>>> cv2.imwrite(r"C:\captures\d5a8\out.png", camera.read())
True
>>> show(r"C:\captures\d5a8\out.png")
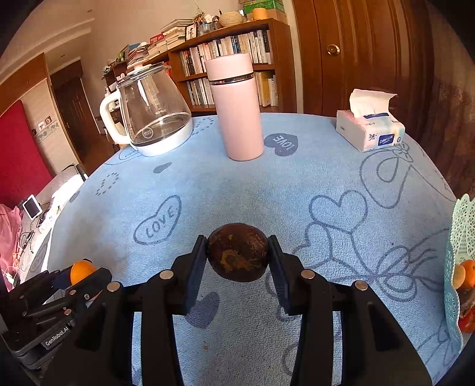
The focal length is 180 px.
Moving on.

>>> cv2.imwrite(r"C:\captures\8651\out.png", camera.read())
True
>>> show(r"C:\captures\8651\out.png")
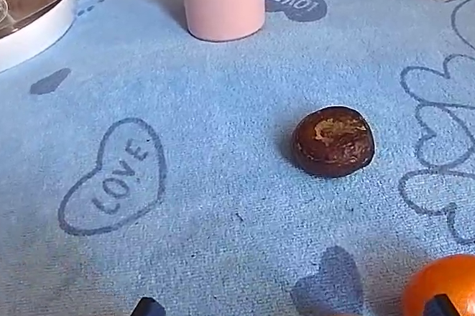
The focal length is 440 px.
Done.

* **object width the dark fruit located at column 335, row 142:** 4.1 cm
